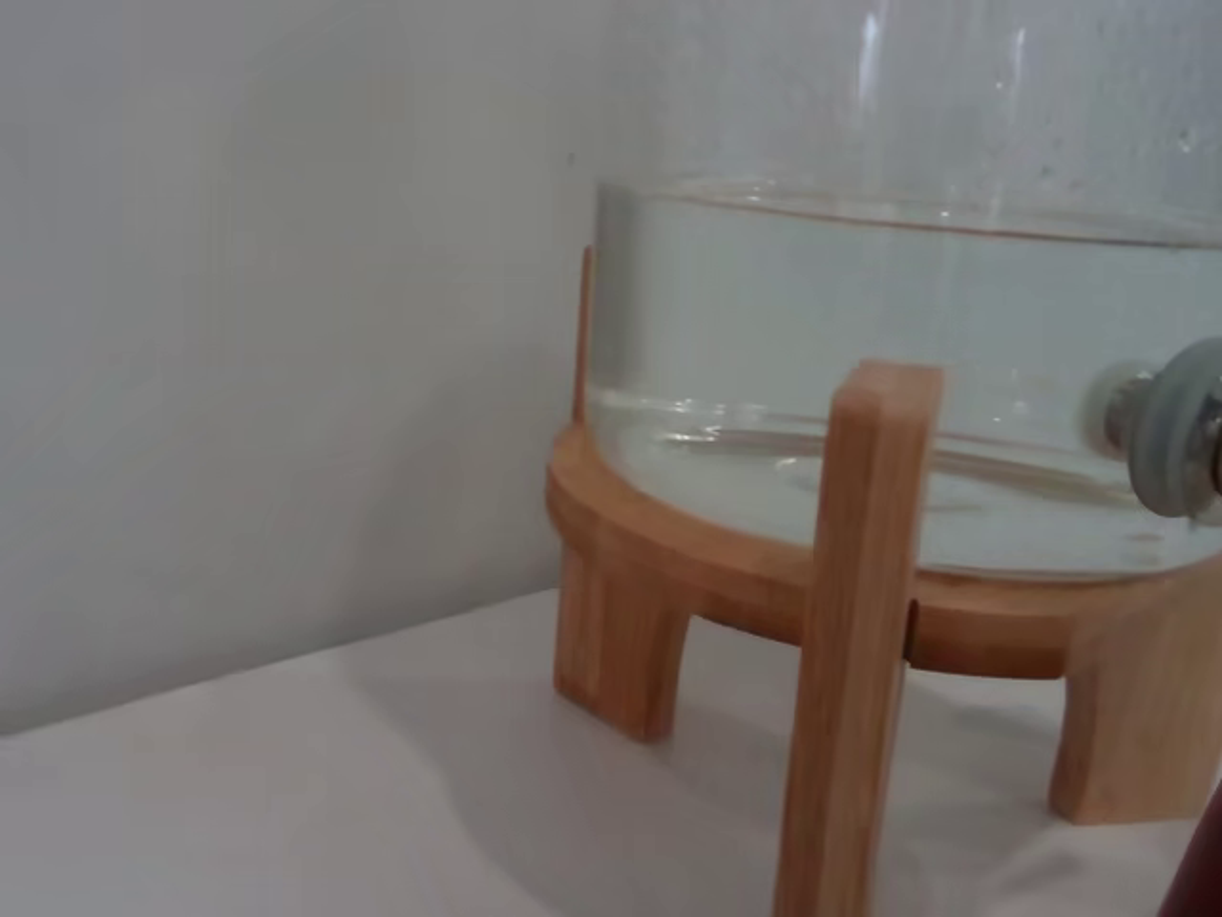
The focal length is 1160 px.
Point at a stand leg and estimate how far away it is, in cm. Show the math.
Pixel: (884, 411)
Endpoints: (804, 636), (903, 649)
Span in the image = sqrt((903 - 804)**2 + (649 - 636)**2) = 100 px
Actual span ~ 1.6 cm
Depth = focal length * actual span / span in the image = 1160 * 1.6 / 100 = 18.6 cm
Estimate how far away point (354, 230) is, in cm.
36.0
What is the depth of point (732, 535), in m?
0.225
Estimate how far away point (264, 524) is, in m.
0.374
